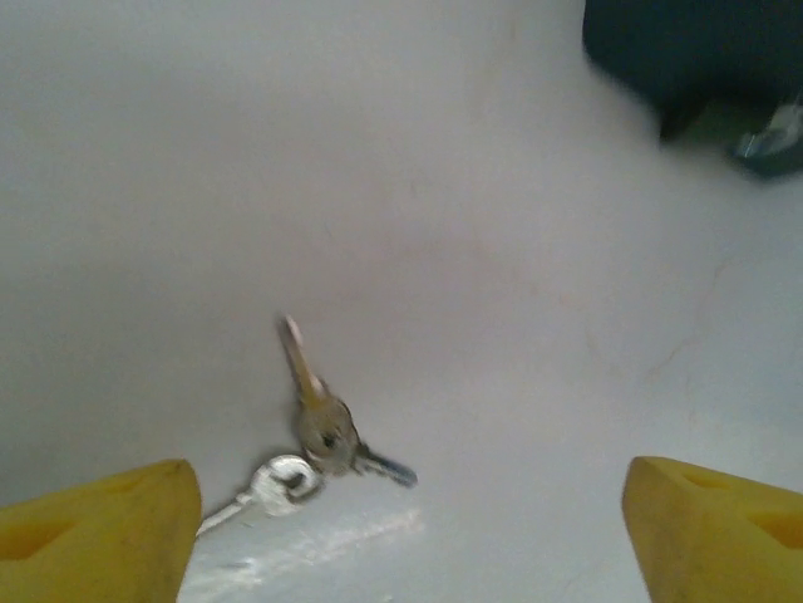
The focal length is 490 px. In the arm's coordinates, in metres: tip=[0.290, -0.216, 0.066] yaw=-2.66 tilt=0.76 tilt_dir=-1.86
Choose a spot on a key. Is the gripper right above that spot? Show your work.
Key: at (320, 432)
Where the gripper would land: (315, 435)
Error right in the picture ~ 0.001 m
Error up in the picture ~ 0.000 m
Picture right, in the arm's axes = (cos(yaw), sin(yaw)) = (cos(-2.66), sin(-2.66)) = (-0.886, -0.463)
Picture up, in the arm's axes = (-sin(yaw), cos(yaw)) = (0.463, -0.886)
Move = error right * picture right + error up * picture up = 0.001 * (-0.886, -0.463) + 0.000 * (0.463, -0.886) = (-0.001, 0.000) m
Goal = tip + move = (0.290, -0.216) + (-0.001, 0.000) = (0.289, -0.216) m
Length of the move = sqrt((-0.001)**2 + 0.000**2) = 0.001 m
Lined up (within 0.02 m)? 0.001 < 0.02, so yes
